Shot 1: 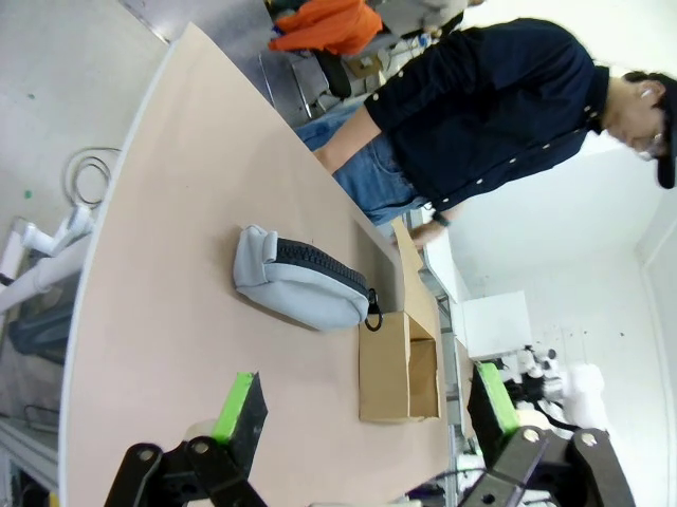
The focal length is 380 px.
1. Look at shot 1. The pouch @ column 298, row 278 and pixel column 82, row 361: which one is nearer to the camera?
pixel column 82, row 361
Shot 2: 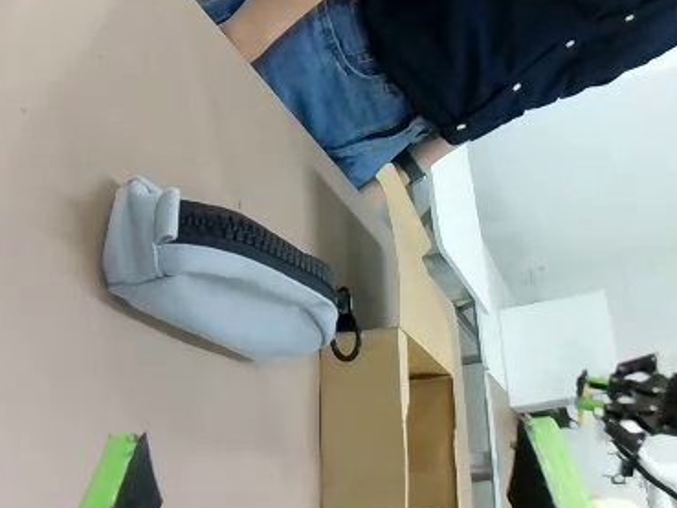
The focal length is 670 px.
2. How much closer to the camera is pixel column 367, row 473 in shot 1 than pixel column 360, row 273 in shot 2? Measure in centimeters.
25.4
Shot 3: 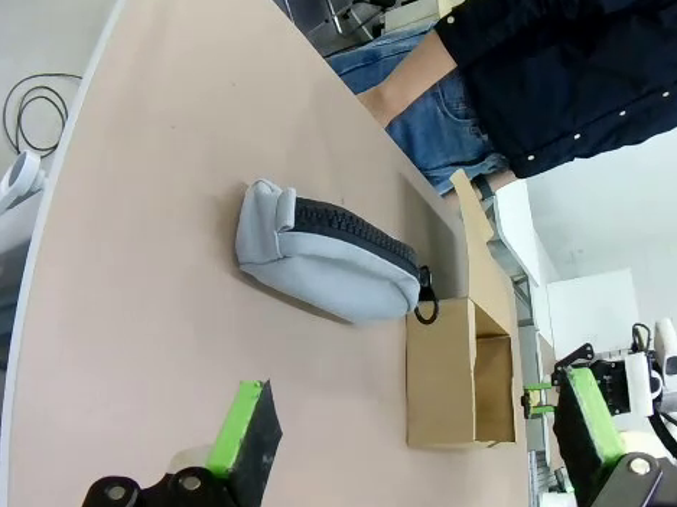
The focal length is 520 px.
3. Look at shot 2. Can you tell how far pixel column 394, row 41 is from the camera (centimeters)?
77.6
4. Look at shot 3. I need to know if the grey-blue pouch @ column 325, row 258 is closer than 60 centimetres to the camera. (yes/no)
Yes.
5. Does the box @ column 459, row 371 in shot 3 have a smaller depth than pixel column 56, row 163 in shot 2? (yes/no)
No.
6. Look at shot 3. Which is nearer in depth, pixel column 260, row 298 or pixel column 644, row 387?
pixel column 260, row 298
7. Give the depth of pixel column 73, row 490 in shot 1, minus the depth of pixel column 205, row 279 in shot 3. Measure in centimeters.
-19.2
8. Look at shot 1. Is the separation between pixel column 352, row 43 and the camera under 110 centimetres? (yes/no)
No.
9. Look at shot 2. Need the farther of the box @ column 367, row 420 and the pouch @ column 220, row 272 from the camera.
box
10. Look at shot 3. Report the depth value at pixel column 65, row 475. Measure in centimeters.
24.4
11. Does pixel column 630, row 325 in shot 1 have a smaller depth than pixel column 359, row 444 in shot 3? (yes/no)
No.
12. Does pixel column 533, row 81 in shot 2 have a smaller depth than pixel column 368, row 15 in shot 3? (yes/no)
Yes.
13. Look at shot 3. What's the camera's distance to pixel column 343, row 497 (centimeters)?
47.0
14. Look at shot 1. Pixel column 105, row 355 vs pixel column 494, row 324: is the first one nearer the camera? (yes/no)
Yes.
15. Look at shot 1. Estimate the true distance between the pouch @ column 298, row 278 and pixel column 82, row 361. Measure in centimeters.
22.5
